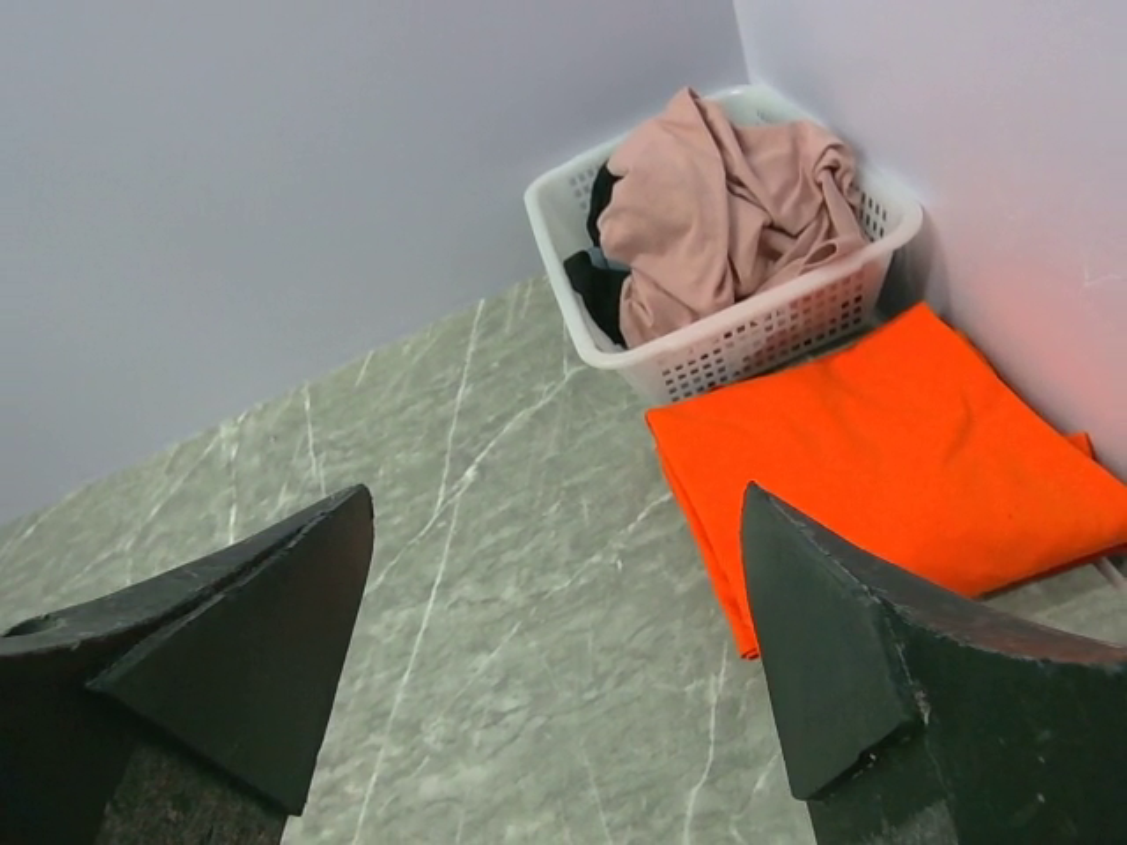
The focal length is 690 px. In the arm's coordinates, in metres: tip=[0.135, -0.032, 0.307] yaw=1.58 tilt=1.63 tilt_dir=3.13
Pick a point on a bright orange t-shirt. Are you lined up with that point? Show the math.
Bright orange t-shirt: at (890, 462)
Going straight down, the gripper lands at: (791, 834)
Offset right in the image ≈ 0.104 m
Offset up in the image ≈ 0.184 m
Image right, in the arm's axes = (cos(yaw), sin(yaw)) = (cos(1.58), sin(1.58)) = (-0.009, 1.000)
Image up, in the arm's axes = (-sin(yaw), cos(yaw)) = (-1.000, -0.009)
Move = offset right × image right + offset up × image up = 0.104 × (-0.009, 1.000) + 0.184 × (-1.000, -0.009) = (-0.185, 0.102) m
New position = tip + move = (0.135, -0.032) + (-0.185, 0.102) = (-0.050, 0.070) m
Distance to move = √((-0.185)² + 0.102²) = 0.211 m
Lined up (within 0.02 m)? 0.211 ≥ 0.02, so no
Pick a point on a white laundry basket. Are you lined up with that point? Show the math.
White laundry basket: at (758, 344)
Going straight down, the gripper lands at: (791, 834)
Offset right in the image ≈ 0.045 m (measured in the arm's xy plane; from this camera angle, the point appears left of the landing spot)
Offset up in the image ≈ 0.316 m
Image right, in the arm's axes = (cos(yaw), sin(yaw)) = (cos(1.58), sin(1.58)) = (-0.009, 1.000)
Image up, in the arm's axes = (-sin(yaw), cos(yaw)) = (-1.000, -0.009)
Move = offset right × image right + offset up × image up = 0.045 × (-0.009, 1.000) + 0.316 × (-1.000, -0.009) = (-0.316, 0.042) m
New position = tip + move = (0.135, -0.032) + (-0.316, 0.042) = (-0.181, 0.010) m
Distance to move = √((-0.316)² + 0.042²) = 0.319 m
Lined up (within 0.02 m)? 0.319 ≥ 0.02, so no
